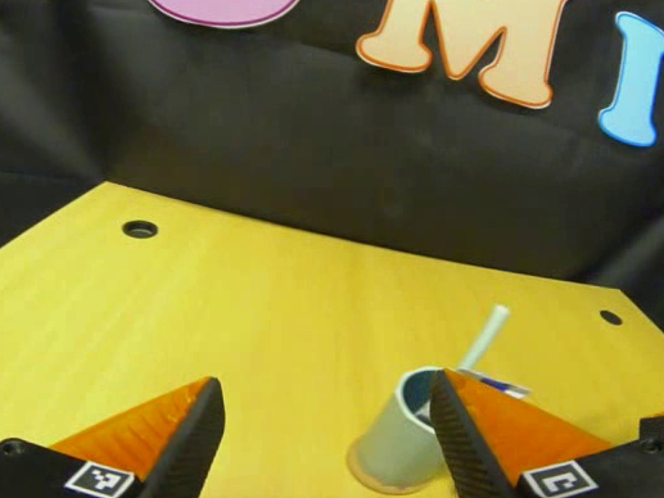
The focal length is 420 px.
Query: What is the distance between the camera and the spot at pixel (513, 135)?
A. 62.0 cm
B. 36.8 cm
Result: A
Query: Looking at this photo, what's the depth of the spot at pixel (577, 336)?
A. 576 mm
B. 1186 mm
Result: A
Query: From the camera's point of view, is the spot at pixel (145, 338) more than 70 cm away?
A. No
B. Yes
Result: A
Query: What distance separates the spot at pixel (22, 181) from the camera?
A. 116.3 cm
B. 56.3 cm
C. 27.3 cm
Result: B
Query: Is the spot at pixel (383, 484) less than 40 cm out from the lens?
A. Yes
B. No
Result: A
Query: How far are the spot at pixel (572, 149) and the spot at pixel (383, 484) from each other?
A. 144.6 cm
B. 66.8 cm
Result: B
